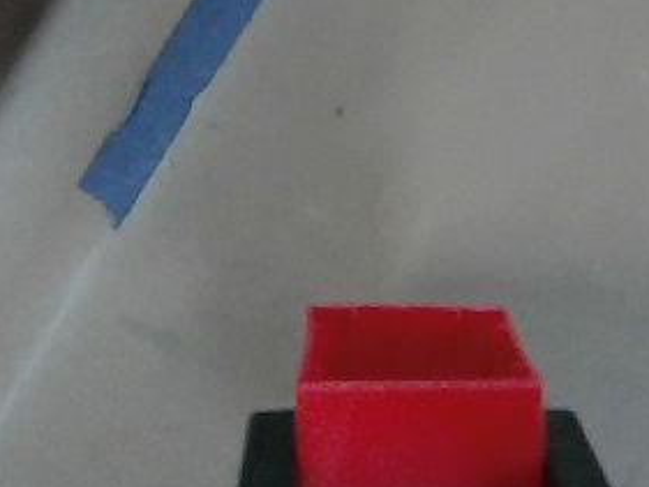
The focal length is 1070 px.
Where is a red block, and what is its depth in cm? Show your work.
Location: (416, 398)
Opposite edges: (299, 476), (541, 476)
Size in the image = 541 - 299 = 242 px
Actual size: about 3.0 cm
Depth = focal length * actual size / size in the image = 1070 * 3.0 / 242 = 13.3 cm
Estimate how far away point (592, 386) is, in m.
0.193
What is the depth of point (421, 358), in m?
0.156
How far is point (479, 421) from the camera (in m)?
0.134
